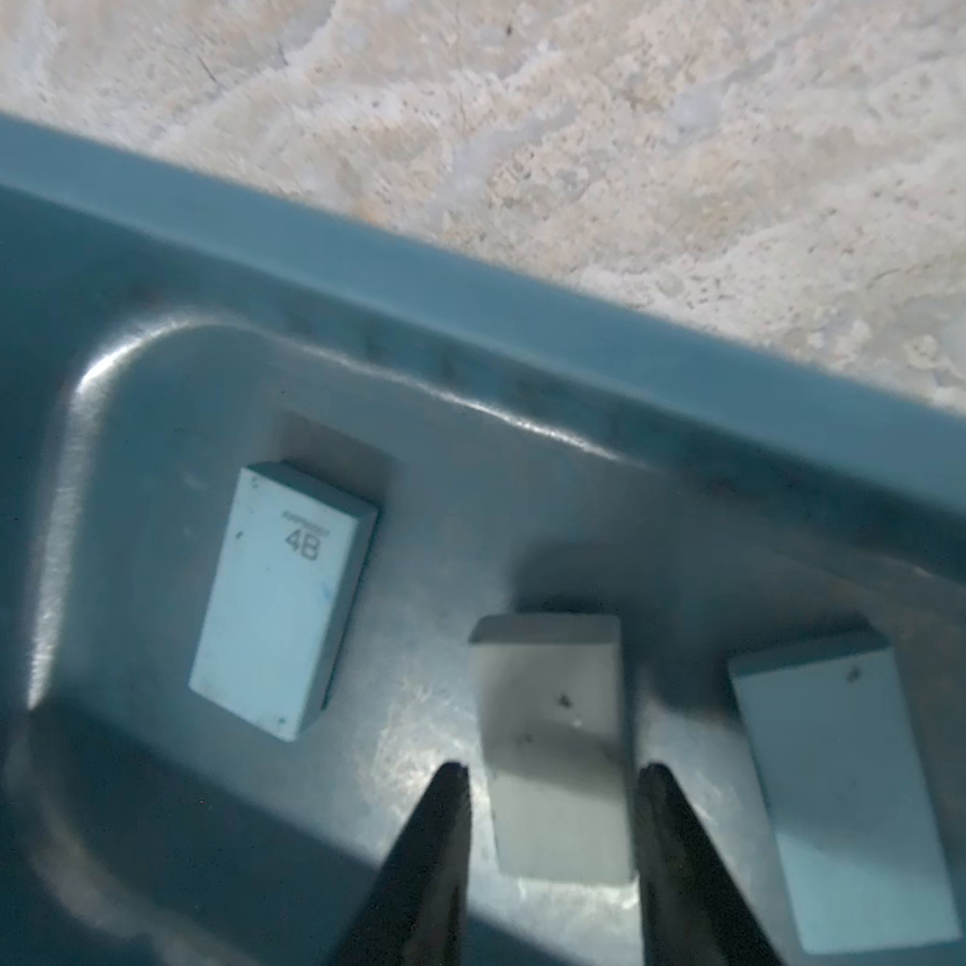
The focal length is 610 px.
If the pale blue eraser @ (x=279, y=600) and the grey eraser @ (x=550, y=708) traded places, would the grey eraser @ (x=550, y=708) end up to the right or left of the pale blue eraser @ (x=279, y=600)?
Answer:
left
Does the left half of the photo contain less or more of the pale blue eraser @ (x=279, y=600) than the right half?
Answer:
more
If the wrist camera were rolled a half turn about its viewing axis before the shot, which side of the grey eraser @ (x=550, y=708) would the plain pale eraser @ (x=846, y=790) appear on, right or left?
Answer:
left
